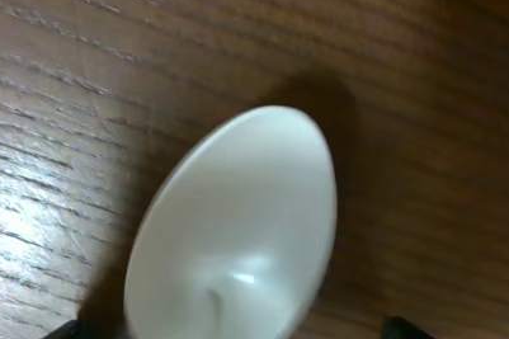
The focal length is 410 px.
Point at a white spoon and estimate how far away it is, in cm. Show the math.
Location: (231, 248)
Endpoints: (139, 227), (306, 310)
Apparent size = √((306 - 139)² + (310 - 227)²) = 186 px
True size ≈ 4.1 cm
Depth = focal length × true size / apparent size = 410 × 4.1 / 186 = 9.0 cm
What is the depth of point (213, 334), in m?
0.092
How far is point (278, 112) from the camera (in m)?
0.080
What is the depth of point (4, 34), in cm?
7.7
